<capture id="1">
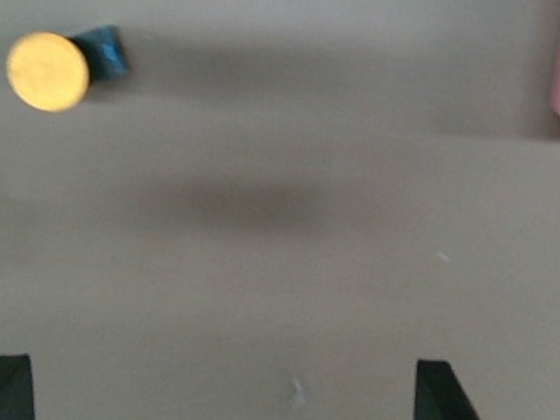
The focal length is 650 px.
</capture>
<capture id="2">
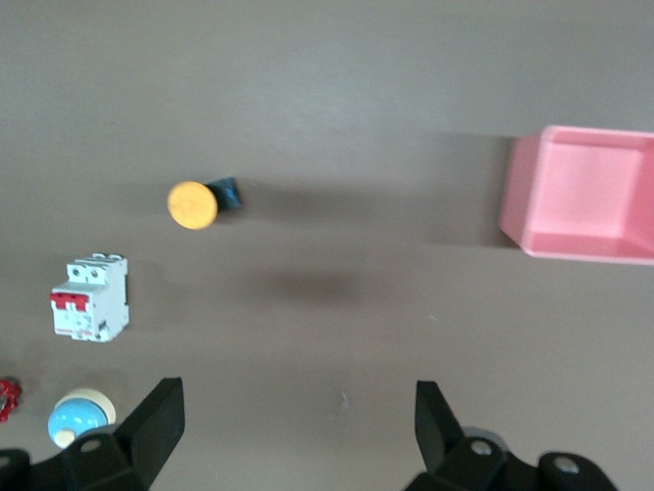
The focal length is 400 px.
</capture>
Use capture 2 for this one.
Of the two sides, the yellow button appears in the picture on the left.
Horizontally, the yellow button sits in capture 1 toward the left.
